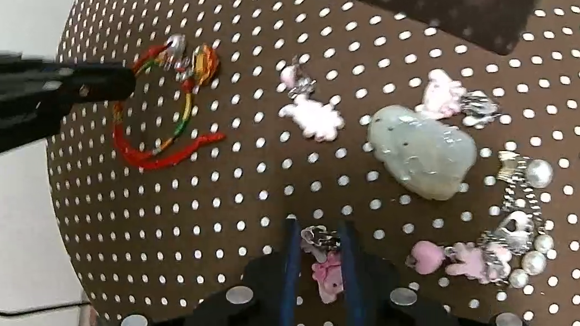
> In the camera image, is it false that the pale jade-like pendant isn't on the pearls's right?
no
> Would moving the pearls rightward in the camera view bring it horizontally closer to the pale jade-like pendant?
no
